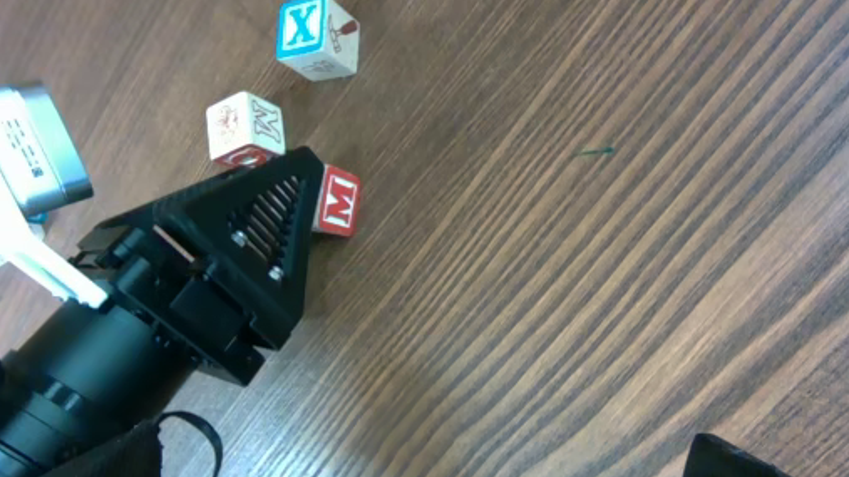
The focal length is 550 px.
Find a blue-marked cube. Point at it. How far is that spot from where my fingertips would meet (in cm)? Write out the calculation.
Where the fingertips would meet: at (420, 459), depth ≈ 9.5 cm
Blue-marked cube: at (317, 46), depth ≈ 26.0 cm
Ahead = object depth - fingertip depth = 26.0 - 9.5 = 16.5 cm
Right of the fingertips ≈ -5.0 cm
Down from the fingertips ≈ -13.8 cm
Straight-line distance = √(ahead² + right² + down²) = √(16.5² + (-5.0)² + (-13.8)²) = 22.1 cm
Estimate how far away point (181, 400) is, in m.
0.324
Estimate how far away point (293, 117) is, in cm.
30.3
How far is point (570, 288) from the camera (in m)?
0.225
